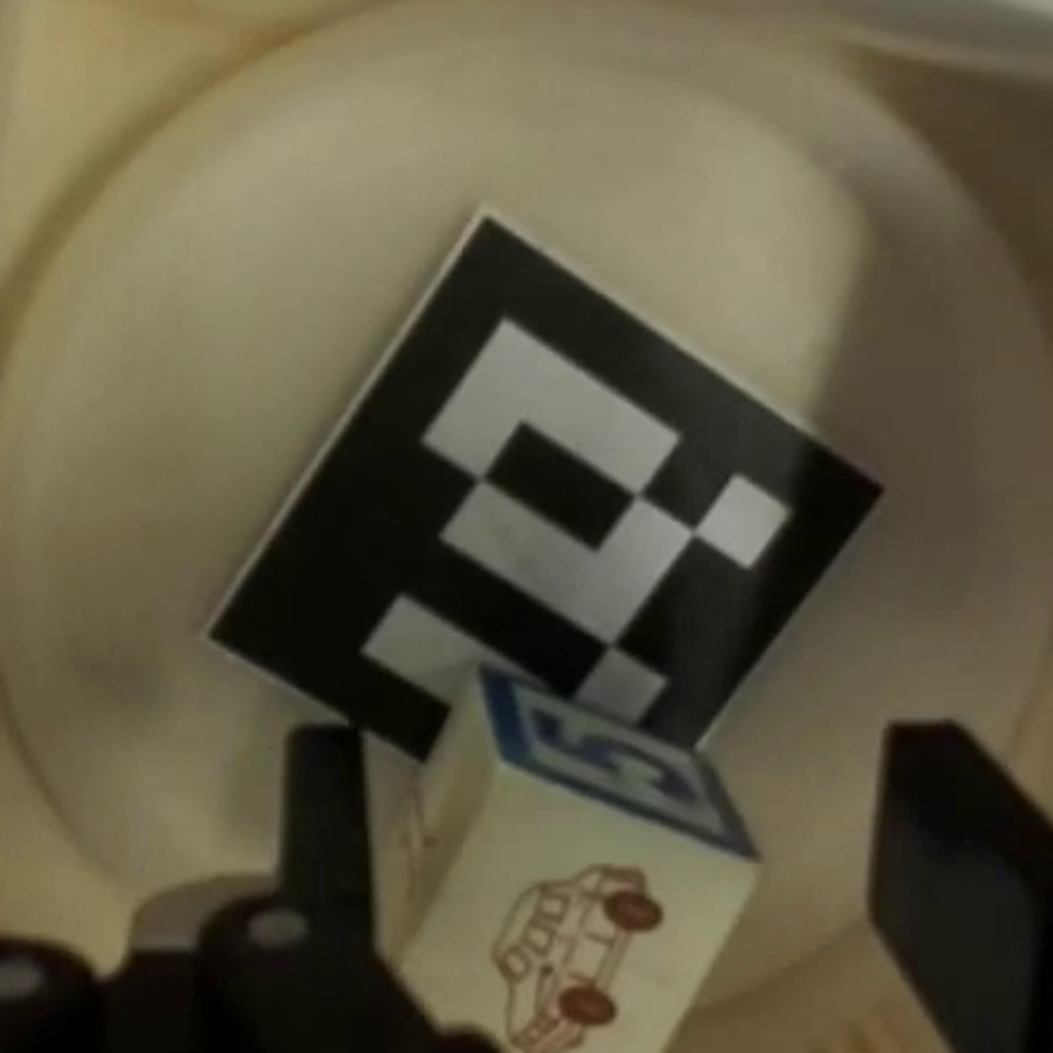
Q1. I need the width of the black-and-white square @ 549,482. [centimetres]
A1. Something like 5.3 cm.

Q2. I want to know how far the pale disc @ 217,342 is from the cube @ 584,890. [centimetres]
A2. I get 6.6 cm.

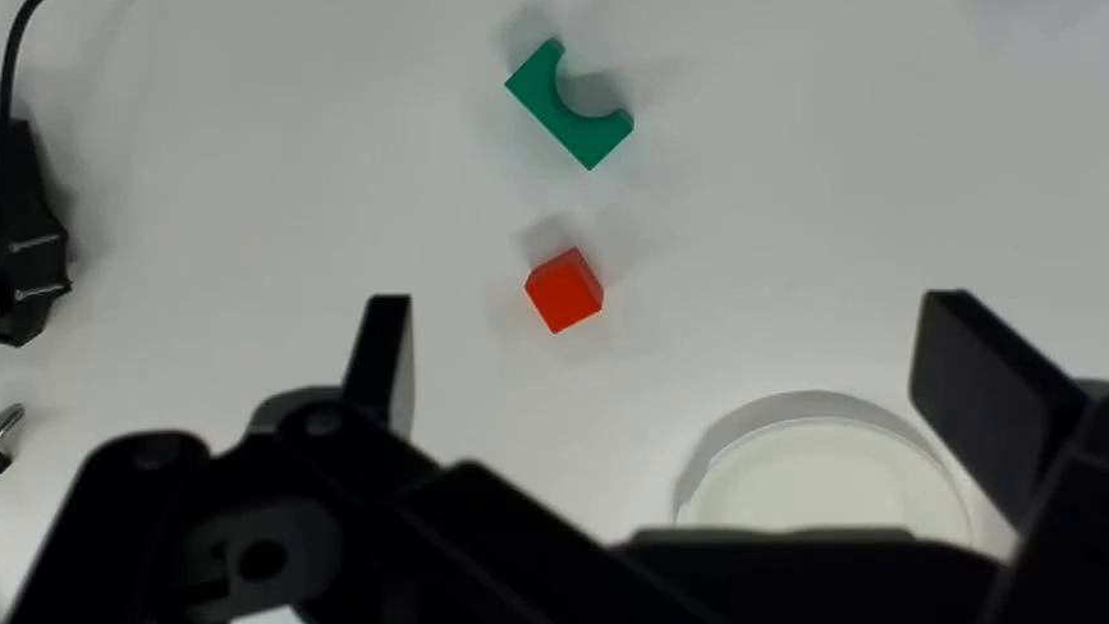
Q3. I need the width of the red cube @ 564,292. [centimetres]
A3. Something like 3.6 cm.

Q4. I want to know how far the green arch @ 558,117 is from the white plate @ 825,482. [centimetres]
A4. I get 24.4 cm.

